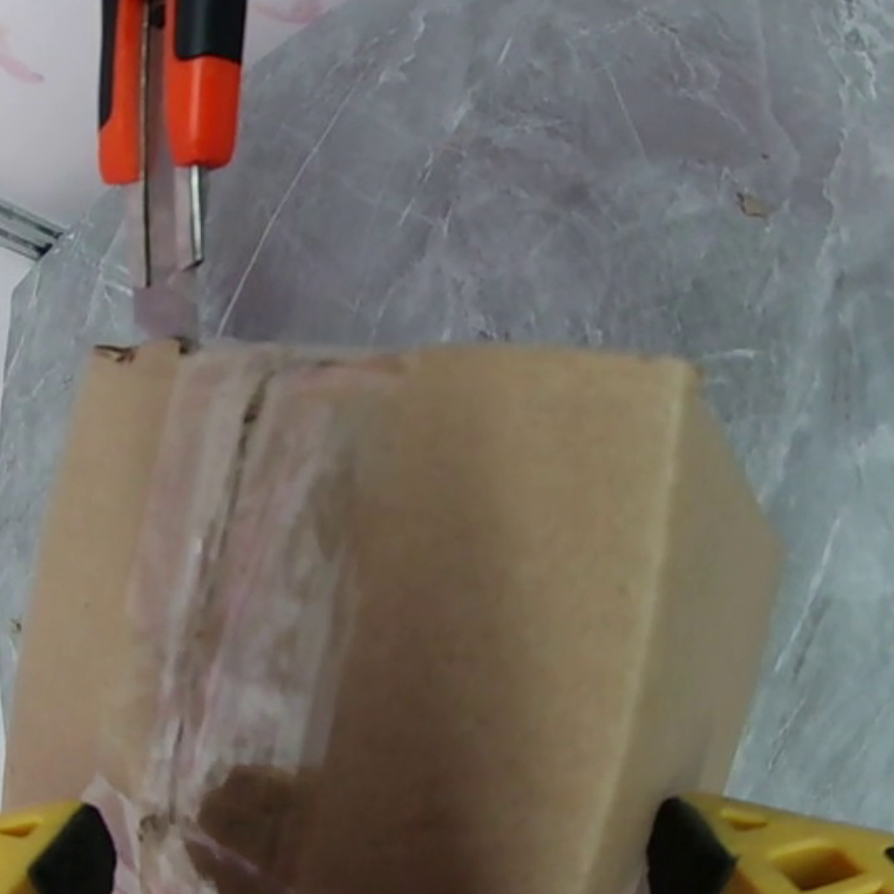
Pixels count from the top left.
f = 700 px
Give the horizontal offset in the image from the fingertips to the brown taped cardboard box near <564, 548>. A rough figure will do. -> Right by 2 centimeters.
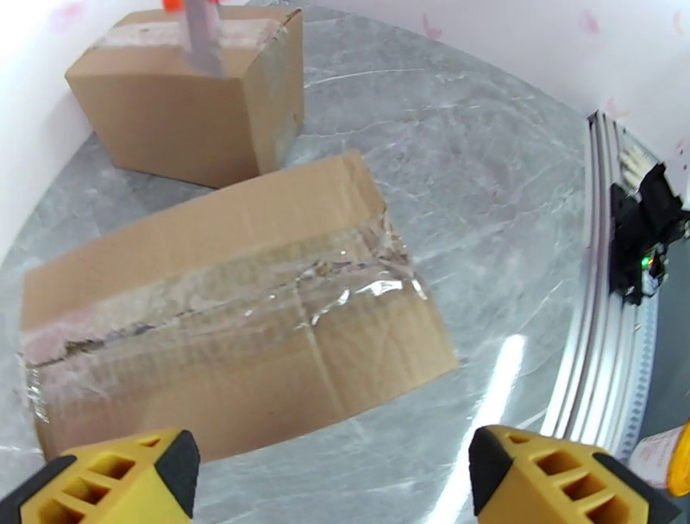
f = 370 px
Give the horizontal offset in the image from the fingertips to the taped box near <262, 312>. A rough figure will do. -> Left by 4 centimeters.
